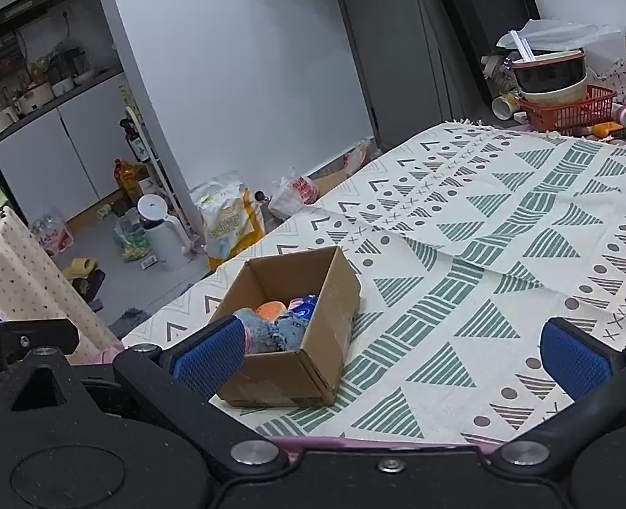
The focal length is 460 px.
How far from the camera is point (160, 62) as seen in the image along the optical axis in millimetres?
1477

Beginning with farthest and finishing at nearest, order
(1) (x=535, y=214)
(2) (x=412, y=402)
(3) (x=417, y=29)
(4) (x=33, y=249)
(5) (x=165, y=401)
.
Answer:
1. (3) (x=417, y=29)
2. (4) (x=33, y=249)
3. (1) (x=535, y=214)
4. (2) (x=412, y=402)
5. (5) (x=165, y=401)

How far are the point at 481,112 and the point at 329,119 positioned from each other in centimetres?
97.6

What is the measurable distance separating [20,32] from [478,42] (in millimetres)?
2866

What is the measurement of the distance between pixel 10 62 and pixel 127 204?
4.339ft

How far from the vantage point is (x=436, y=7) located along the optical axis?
99.3 centimetres

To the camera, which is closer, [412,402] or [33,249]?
[412,402]

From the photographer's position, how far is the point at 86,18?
8.275ft

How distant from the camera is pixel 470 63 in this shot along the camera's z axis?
3.382ft

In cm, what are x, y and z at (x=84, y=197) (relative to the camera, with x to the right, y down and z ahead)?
(-141.7, -30.9, 257.1)

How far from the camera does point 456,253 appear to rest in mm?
637

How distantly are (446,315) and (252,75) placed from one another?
1418 mm

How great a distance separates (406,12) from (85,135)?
1.952 metres

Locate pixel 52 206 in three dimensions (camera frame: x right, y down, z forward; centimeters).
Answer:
(-159.7, -24.5, 246.6)

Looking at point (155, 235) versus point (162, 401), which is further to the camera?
point (155, 235)

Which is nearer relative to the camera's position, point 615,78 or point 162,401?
point 162,401

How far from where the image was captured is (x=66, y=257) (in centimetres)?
229.9

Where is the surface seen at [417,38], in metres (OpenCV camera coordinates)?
(0.376, -0.809, 1.566)

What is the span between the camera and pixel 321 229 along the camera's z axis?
2.754ft

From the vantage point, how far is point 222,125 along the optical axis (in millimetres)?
1688

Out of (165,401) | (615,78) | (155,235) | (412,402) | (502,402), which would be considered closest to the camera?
(165,401)

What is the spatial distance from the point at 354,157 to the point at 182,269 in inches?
34.13

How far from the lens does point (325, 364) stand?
499 millimetres
